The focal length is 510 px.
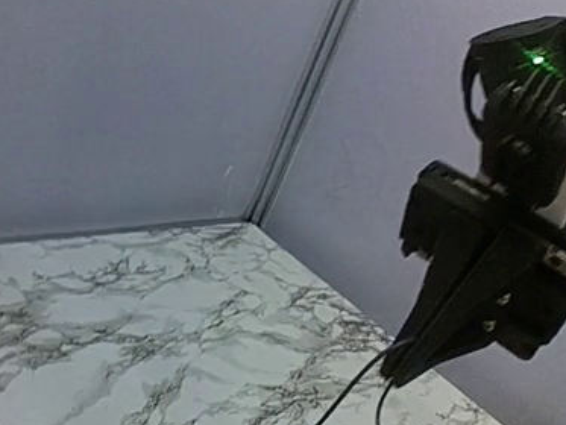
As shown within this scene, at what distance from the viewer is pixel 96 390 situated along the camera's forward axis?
465mm

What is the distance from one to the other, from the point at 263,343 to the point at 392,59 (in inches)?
20.29

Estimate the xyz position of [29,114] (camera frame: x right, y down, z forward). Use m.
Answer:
(-0.314, -0.124, 0.577)

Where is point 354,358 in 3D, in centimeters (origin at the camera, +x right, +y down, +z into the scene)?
(10.1, 20.5, 69.6)

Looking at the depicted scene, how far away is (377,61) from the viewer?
855mm

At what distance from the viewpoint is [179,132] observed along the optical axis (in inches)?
30.61

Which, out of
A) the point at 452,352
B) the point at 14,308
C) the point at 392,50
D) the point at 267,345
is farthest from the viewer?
the point at 392,50

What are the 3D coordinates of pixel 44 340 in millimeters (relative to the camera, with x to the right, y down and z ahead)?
(-252, 136, 492)

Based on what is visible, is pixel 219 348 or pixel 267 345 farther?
pixel 267 345

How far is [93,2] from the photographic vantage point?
559 mm

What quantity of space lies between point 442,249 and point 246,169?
742mm

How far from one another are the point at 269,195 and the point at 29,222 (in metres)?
0.486

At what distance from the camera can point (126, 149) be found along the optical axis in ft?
2.359

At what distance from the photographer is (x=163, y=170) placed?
79.4 centimetres

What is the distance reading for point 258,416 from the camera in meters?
0.524

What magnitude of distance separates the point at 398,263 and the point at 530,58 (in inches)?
24.91

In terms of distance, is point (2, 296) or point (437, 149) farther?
point (437, 149)

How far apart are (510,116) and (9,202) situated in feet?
2.063

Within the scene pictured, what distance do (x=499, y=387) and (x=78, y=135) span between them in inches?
28.96

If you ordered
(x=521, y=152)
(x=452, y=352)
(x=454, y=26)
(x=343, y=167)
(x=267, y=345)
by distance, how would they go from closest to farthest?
(x=521, y=152)
(x=452, y=352)
(x=267, y=345)
(x=454, y=26)
(x=343, y=167)

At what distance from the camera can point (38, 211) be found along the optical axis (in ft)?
2.157

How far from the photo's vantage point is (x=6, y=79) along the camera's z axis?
0.529 m

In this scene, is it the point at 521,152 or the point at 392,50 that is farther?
the point at 392,50
